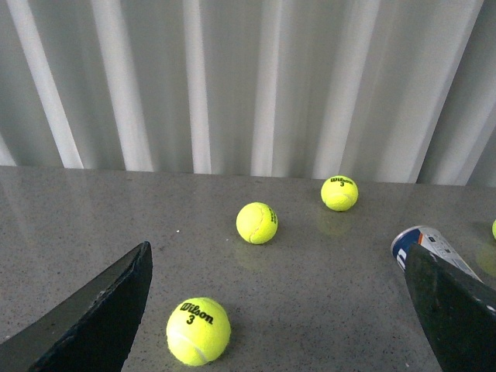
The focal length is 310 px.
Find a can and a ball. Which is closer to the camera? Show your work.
Can: pixel (428, 236), depth ≈ 41.8 cm
Ball: pixel (198, 327), depth ≈ 31.1 cm
Depths: 31.1 < 41.8
Closer to the camera: ball
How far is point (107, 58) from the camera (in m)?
0.573
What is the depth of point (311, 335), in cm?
37.5
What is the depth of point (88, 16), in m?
0.546
